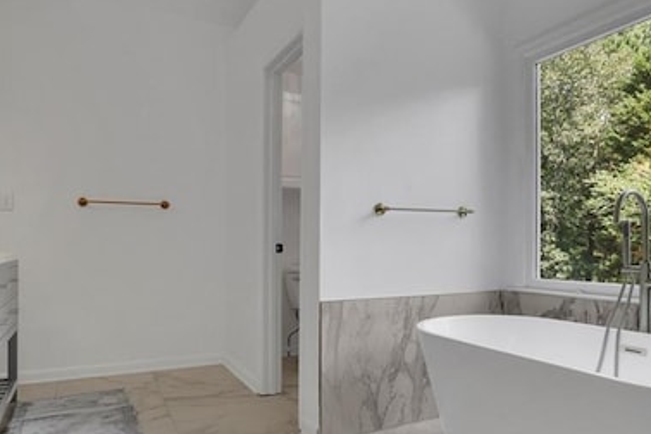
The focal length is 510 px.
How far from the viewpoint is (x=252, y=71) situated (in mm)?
3278

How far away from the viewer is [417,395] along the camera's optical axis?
246 centimetres

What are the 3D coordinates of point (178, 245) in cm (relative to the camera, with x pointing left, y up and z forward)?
(102, -21, 364)

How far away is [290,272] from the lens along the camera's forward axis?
3.63 m

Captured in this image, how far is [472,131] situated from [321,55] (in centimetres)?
94

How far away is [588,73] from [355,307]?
5.44ft

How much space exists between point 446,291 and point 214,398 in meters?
1.44

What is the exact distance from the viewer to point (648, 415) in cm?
119

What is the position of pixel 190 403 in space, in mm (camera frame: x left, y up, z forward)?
(732, -1026, 2787)

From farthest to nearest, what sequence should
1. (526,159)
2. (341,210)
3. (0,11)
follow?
(0,11) > (526,159) > (341,210)

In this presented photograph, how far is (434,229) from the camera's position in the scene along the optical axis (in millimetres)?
2568

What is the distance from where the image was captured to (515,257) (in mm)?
2777

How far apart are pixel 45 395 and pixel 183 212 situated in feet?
4.58

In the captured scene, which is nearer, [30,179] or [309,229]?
[309,229]

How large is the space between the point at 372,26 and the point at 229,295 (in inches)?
81.7

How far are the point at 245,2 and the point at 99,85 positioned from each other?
1128 millimetres

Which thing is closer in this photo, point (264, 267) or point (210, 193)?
point (264, 267)

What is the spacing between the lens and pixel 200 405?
2756mm

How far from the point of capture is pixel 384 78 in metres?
2.47

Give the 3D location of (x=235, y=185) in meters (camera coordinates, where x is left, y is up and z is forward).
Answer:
(0.61, 0.21, 3.57)

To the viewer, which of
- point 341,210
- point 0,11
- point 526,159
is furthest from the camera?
point 0,11

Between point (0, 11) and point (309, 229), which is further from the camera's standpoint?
point (0, 11)

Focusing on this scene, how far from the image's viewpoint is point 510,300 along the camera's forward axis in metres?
2.74
